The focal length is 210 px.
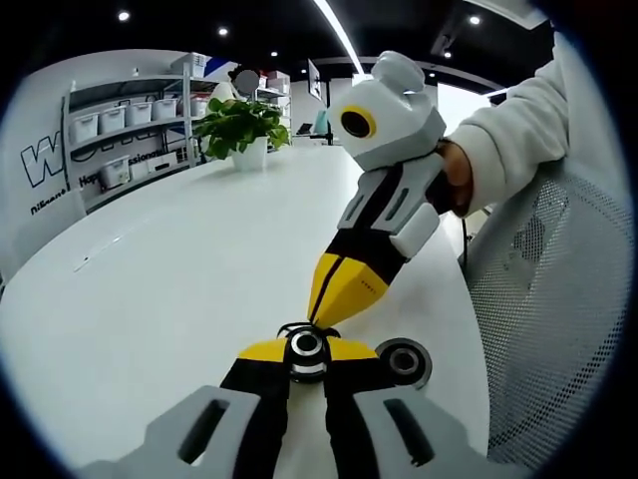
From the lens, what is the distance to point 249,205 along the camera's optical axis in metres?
0.401

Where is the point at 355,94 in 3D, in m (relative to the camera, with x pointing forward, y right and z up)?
(0.112, 0.027, 0.099)

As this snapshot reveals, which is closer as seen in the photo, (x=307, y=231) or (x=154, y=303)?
(x=154, y=303)

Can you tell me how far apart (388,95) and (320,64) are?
6.091 meters

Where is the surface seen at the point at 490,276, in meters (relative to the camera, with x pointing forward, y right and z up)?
(0.180, 0.205, -0.039)

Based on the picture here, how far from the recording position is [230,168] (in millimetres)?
843

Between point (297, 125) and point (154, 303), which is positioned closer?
point (154, 303)

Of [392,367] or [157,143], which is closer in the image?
[392,367]

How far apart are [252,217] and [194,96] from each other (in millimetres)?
3334

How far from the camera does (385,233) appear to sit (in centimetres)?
11.5

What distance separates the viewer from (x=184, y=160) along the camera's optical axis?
7.253 feet

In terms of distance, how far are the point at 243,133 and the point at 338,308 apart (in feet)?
2.371

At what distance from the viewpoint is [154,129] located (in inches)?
64.55

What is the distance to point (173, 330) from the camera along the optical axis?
0.468 feet

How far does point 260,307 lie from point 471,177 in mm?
212

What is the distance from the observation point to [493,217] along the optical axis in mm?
199

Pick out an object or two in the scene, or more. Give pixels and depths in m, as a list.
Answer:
- shiny metal wheel (306,351): 0.117 m

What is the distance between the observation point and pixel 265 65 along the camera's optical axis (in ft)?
11.682
